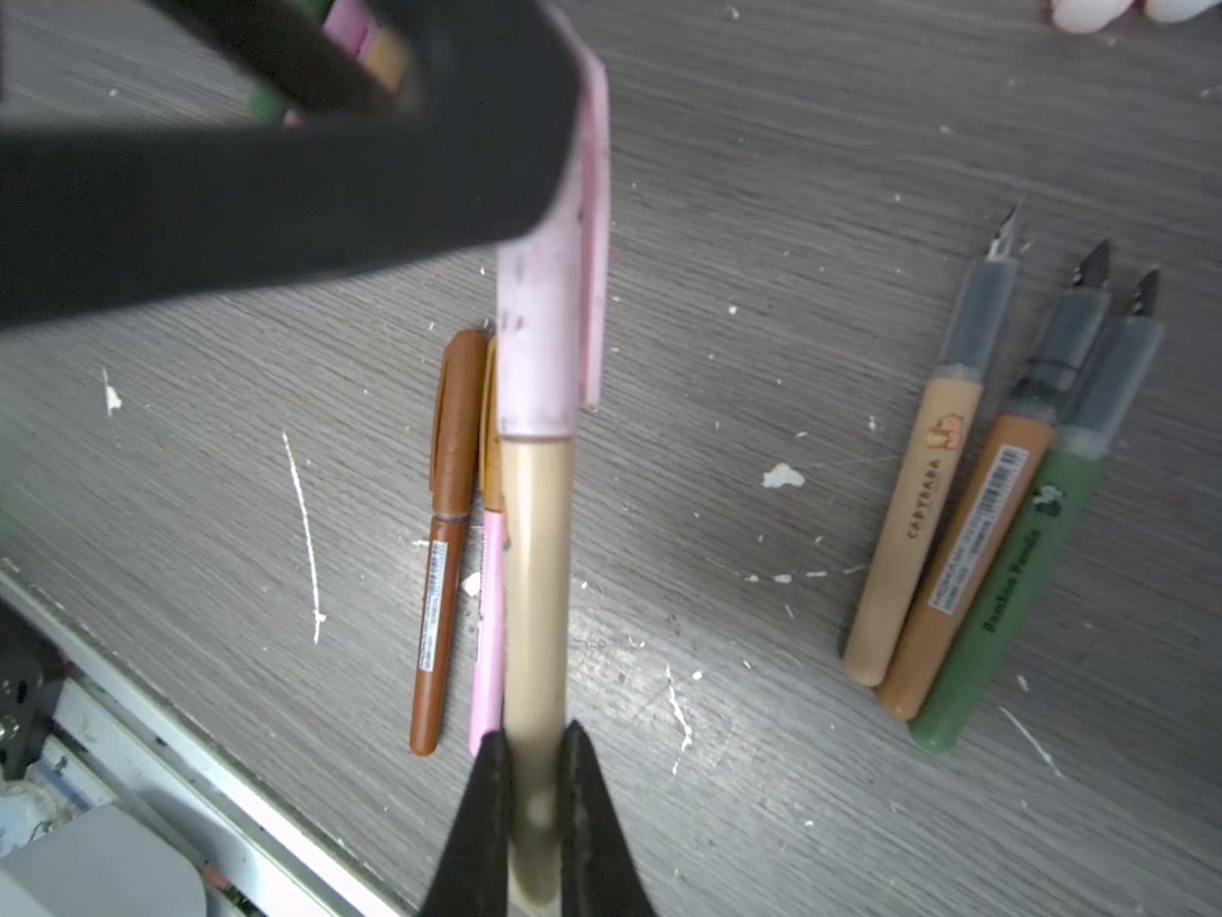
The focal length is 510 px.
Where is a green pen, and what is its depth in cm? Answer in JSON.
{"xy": [1068, 475], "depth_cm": 12.7}
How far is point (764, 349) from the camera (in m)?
0.153
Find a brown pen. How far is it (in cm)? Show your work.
Position in the image: (462, 374)
Edge pixels: (423, 756), (466, 331)
Size in the image = sqrt((466 - 423)^2 + (756 - 331)^2) = 427 px
Real size ≈ 13.7 cm
Distance from the camera = focal length * real size / size in the image = 510 * 13.7 / 427 = 16.4 cm
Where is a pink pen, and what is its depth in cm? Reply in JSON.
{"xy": [554, 265], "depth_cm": 7.3}
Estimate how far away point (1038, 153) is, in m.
0.135
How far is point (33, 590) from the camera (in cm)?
25.2
